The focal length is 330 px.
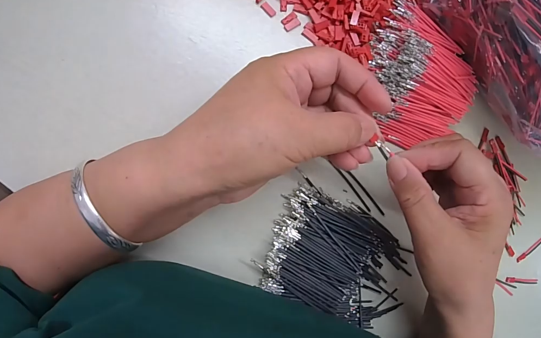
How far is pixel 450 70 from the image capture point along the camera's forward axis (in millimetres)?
241

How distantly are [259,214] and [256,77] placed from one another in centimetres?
12.0

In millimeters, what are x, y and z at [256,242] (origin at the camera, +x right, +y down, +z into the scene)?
(-11, 59, 262)

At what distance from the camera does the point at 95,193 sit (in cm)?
17.7

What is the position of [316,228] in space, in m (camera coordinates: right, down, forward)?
(0.035, 0.045, 0.247)

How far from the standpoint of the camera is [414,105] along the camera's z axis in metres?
0.255

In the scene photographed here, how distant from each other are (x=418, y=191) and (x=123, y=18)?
25.9cm

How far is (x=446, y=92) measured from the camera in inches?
9.77

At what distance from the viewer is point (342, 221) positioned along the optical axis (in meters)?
0.254

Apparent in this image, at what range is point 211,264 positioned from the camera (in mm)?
256

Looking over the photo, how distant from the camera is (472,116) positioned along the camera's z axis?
27.6 centimetres

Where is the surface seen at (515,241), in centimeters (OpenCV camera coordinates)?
(27.1, 7.9, 28.9)

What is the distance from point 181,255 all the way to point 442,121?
246 mm

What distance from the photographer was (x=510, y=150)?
0.928 feet

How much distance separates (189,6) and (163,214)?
6.77 inches

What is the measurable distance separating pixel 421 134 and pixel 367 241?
4.08 inches

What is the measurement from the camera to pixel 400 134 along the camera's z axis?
26.5 cm

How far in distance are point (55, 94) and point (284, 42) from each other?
19.8 centimetres
